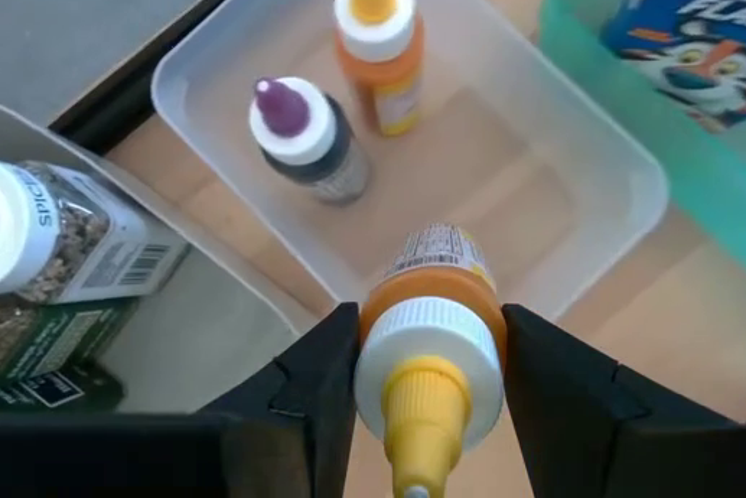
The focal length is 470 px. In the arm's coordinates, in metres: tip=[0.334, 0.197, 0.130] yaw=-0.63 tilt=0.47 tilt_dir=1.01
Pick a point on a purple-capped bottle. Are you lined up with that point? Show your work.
Purple-capped bottle: pixel (302, 139)
Going straight down, the gripper lands at: (428, 324)
Gap right in the image ≈ -0.039 m
Gap up in the image ≈ 0.058 m
Image right, in the arm's axes = (cos(yaw), sin(yaw)) = (cos(-0.63), sin(-0.63)) = (0.808, -0.589)
Image up, in the arm's axes = (-sin(yaw), cos(yaw)) = (0.589, 0.808)
Move = gap right × image right + gap up × image up = -0.039 × (0.808, -0.589) + 0.058 × (0.589, 0.808) = (0.003, 0.070) m
New position = tip + move = (0.334, 0.197) + (0.003, 0.070) = (0.337, 0.267) m
Distance to move = √(0.003² + 0.070²) = 0.070 m
Lined up (within 0.02 m)? 0.070 ≥ 0.02, so no
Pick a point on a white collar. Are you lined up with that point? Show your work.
White collar: pixel (380, 351)
Going straight down, the gripper lands at: (428, 324)
Gap right in the image ≈ -0.010 m
Gap up in the image ≈ -0.003 m
Image right, in the arm's axes = (cos(yaw), sin(yaw)) = (cos(-0.63), sin(-0.63)) = (0.808, -0.589)
Image up, in the arm's axes = (-sin(yaw), cos(yaw)) = (0.589, 0.808)
Move = gap right × image right + gap up × image up = -0.010 × (0.808, -0.589) + (-0.003) × (0.589, 0.808) = (-0.010, 0.003) m
New position = tip + move = (0.334, 0.197) + (-0.010, 0.003) = (0.324, 0.200) m
Distance to move = √((-0.010)² + 0.003²) = 0.010 m
Lined up (within 0.02 m)? 0.010 < 0.02, so yes
